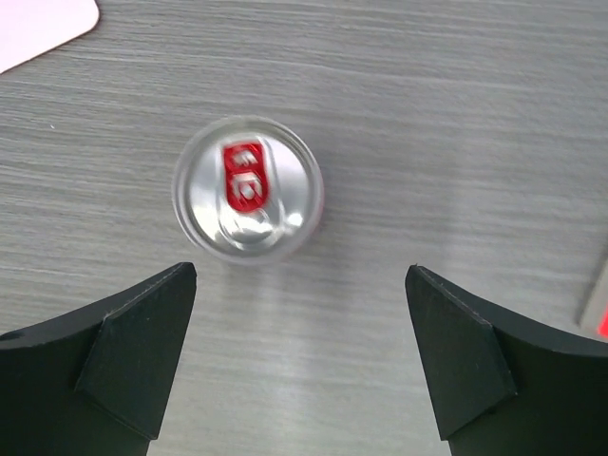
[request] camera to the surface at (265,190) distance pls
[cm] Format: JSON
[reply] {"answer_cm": 12.7}
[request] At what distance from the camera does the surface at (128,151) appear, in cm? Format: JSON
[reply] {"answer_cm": 26.6}
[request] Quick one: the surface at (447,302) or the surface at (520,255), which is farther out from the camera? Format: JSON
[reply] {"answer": "surface at (520,255)"}
